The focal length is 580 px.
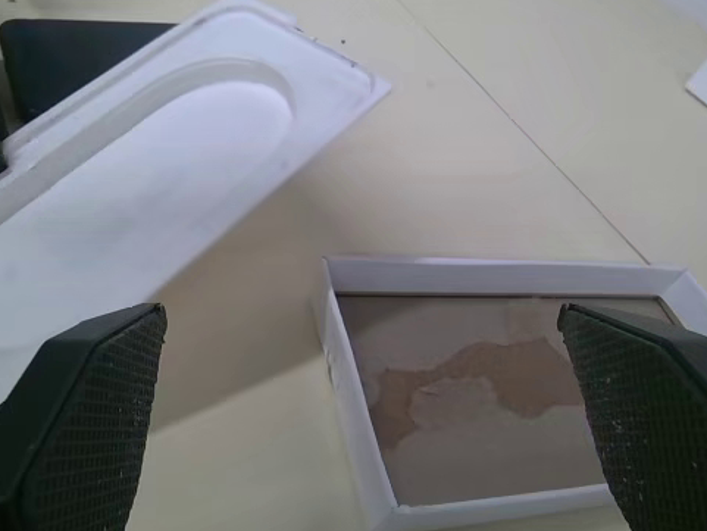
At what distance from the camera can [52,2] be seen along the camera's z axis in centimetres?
32.0

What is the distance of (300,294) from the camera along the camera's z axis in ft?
0.74

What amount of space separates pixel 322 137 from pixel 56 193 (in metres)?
0.09

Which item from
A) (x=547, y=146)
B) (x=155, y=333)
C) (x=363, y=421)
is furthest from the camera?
(x=547, y=146)

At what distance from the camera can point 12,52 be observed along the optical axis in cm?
24.8

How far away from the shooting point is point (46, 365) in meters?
0.07

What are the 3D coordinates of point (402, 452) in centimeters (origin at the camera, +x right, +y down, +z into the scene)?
(1.6, 6.2, 19.1)

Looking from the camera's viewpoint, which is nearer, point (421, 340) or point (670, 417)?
point (670, 417)

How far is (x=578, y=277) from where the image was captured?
0.27 metres

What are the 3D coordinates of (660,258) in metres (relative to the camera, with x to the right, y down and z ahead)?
(0.164, -0.004, 0.321)

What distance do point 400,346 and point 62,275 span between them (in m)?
0.12

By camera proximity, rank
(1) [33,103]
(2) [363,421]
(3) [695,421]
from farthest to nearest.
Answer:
(1) [33,103] → (2) [363,421] → (3) [695,421]

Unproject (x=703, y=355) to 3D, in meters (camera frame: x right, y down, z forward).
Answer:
(0.043, 0.011, 0.074)

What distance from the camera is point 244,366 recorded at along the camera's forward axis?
19.7cm

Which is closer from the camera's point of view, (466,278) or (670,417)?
(670,417)

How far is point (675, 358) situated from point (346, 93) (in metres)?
0.14

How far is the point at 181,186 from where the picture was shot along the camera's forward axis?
17.6 cm

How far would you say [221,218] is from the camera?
0.554 feet

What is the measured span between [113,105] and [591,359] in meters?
0.16

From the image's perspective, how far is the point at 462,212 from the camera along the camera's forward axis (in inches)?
11.71

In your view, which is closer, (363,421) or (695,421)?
(695,421)

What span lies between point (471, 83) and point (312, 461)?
0.30 meters

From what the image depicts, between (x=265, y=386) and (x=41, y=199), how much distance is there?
9.3 centimetres
